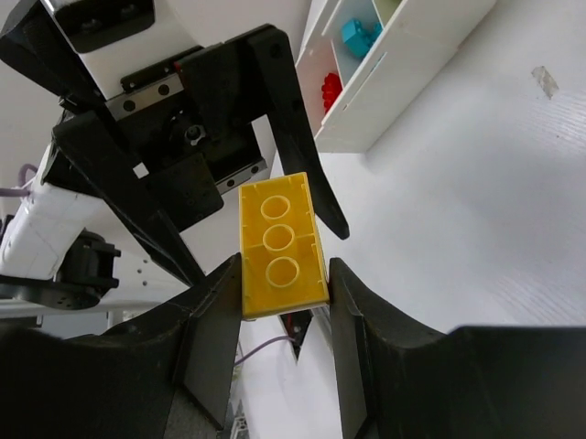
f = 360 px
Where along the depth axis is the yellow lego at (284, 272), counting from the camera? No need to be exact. About 13 centimeters
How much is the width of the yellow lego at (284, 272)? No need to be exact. About 3 centimeters
